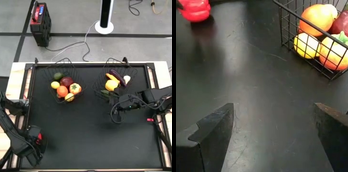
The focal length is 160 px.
[request] Please report the distance between the lens and the red pepper at pixel column 195, row 9.
[reply] Depth: 427 millimeters.
[request] Is the camera more than 500 millimeters away from the spot at column 234, row 160? (Y/N)
[reply] N
[request] Is the spot at column 310, row 150 located more distant from the camera compared to the spot at column 231, row 82? (Y/N)
[reply] N
[request] The spot at column 191, row 66 or the spot at column 206, row 161, farther from camera?
[reply] Probably the spot at column 191, row 66.
[request] Quick one: depth of the spot at column 230, row 74?
[reply] 371 millimeters.
[request] Guess how far the spot at column 215, row 44 is from the lens.
[reply] Somewhere near 424 millimeters.
